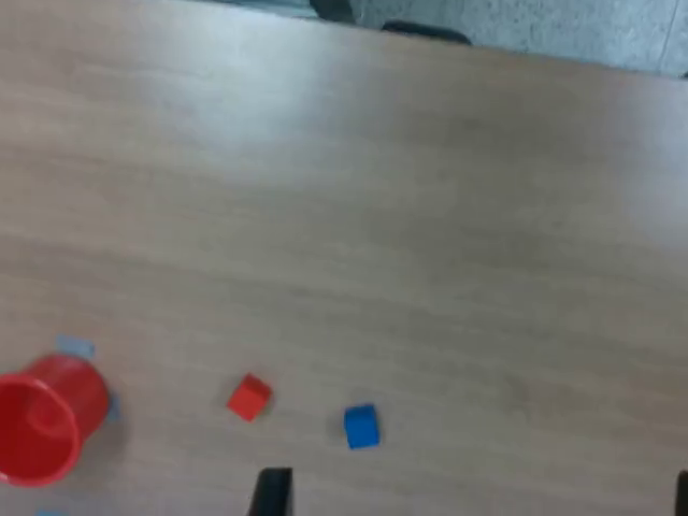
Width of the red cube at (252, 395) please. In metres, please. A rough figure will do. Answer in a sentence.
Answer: Measured across, the red cube at (252, 395) comes to 0.03 m.
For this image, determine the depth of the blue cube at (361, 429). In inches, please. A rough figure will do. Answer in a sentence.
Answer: The distance between the lens and the blue cube at (361, 429) is 21 in.
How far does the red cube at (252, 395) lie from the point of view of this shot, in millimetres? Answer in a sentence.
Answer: Seen from the camera, the red cube at (252, 395) lies at a depth of 540 mm.
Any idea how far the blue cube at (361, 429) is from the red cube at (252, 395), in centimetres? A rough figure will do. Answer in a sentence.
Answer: The straight-line distance between the blue cube at (361, 429) and the red cube at (252, 395) is 9 cm.
